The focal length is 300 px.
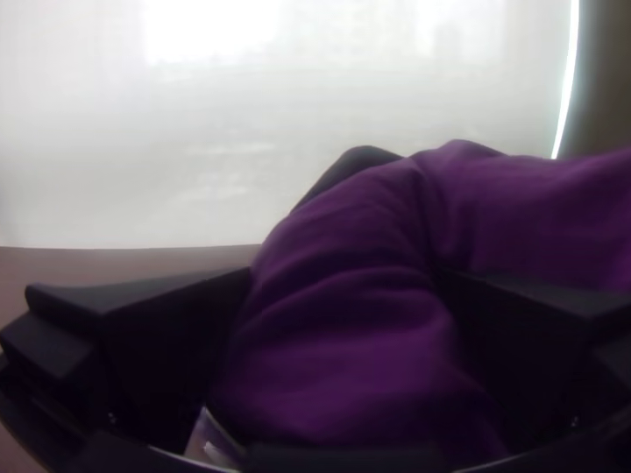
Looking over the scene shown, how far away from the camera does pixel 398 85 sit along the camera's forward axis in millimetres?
399

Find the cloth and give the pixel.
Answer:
(346, 350)

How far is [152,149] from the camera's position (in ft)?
1.356

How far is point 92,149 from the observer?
394 mm

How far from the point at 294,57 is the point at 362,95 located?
0.116m

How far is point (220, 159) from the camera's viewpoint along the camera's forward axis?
1.442 ft

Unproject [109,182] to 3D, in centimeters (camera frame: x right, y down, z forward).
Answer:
(-36.3, -8.0, 43.2)

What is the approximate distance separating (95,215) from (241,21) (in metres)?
0.429

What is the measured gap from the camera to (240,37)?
34.0 cm

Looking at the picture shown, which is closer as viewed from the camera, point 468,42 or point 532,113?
point 468,42

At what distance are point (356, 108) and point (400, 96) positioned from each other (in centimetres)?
7.2

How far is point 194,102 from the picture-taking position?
15.15 inches

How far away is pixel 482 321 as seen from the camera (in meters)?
0.069

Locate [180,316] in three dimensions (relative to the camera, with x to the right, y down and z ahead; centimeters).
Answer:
(-3.4, 2.1, 7.0)

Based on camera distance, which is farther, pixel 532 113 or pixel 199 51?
pixel 532 113

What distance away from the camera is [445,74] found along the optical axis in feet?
1.278

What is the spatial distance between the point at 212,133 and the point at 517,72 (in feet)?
1.743
